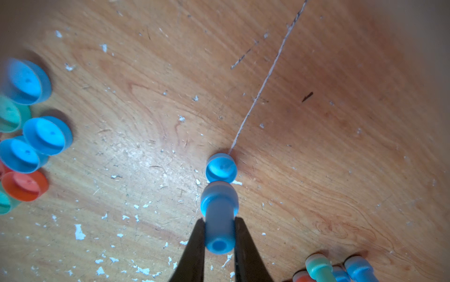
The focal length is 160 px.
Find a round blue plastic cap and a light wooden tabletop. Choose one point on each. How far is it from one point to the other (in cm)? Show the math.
Round blue plastic cap: pixel (220, 168), depth ≈ 12.9 cm
Light wooden tabletop: pixel (341, 122), depth ≈ 12.9 cm
Gap across the image ≈ 10.5 cm
Depth gap = 12.9 - 12.9 = 0.0 cm
Distance = sqrt(gap across the image^2 + depth gap^2) = sqrt(10.5^2 + 0.0^2) = 10.5 cm
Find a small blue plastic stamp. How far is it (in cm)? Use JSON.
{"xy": [219, 202], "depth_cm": 9.8}
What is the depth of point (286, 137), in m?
0.131
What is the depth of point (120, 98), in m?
0.114
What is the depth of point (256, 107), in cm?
12.1
